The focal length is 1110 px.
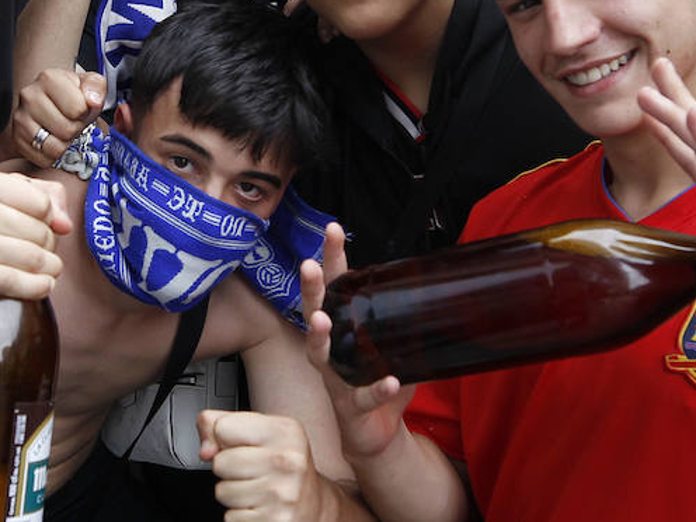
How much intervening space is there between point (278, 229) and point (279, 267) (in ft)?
0.27

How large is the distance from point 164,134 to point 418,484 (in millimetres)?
798

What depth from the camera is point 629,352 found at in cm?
167

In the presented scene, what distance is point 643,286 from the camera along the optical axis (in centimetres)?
153

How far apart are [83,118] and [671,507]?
3.80 feet

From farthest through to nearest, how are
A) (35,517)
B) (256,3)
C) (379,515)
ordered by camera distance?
(256,3) > (379,515) > (35,517)

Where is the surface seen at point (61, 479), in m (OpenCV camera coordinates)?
(-0.67, 0.51, 2.59)

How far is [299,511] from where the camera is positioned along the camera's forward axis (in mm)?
1752

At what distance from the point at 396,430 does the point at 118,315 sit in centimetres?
85

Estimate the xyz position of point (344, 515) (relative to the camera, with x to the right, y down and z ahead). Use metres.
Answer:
(-0.01, 0.42, 1.91)

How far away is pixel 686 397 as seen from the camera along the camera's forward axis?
1.61m

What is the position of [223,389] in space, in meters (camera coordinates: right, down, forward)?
(-0.29, 0.30, 2.61)

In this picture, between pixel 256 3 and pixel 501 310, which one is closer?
pixel 501 310

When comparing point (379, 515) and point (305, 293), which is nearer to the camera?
point (305, 293)

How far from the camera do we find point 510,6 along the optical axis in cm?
172

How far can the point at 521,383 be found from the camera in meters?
1.88

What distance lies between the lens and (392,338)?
160 centimetres

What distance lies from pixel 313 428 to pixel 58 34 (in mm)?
1003

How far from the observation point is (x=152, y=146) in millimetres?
2144

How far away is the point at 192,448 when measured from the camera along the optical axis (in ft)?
8.66

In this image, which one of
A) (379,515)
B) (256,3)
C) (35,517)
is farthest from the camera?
(256,3)

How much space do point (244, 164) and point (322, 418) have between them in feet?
2.13
